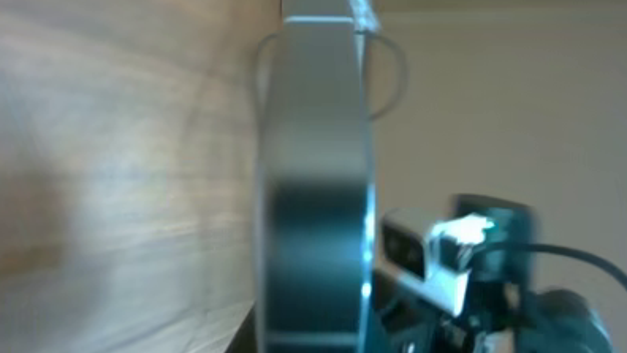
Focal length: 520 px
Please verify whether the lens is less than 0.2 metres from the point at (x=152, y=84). No.
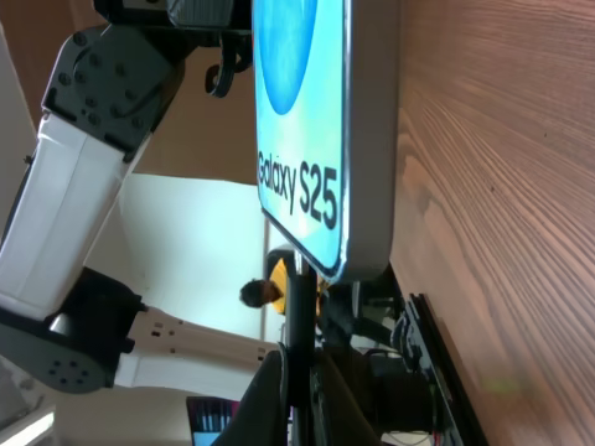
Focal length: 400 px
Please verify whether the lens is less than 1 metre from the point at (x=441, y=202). Yes.
